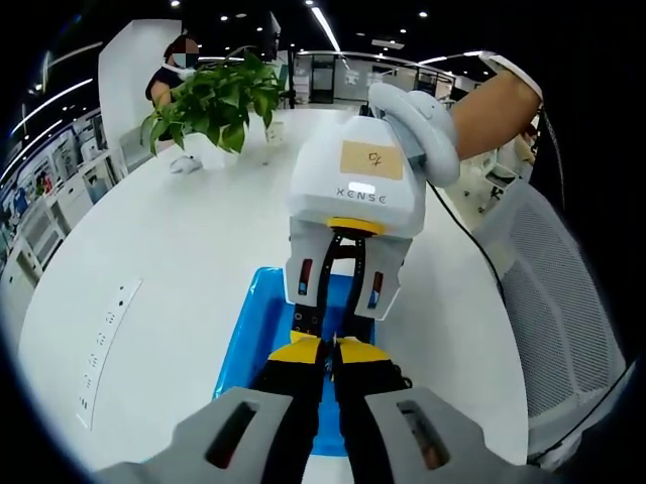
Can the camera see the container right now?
yep
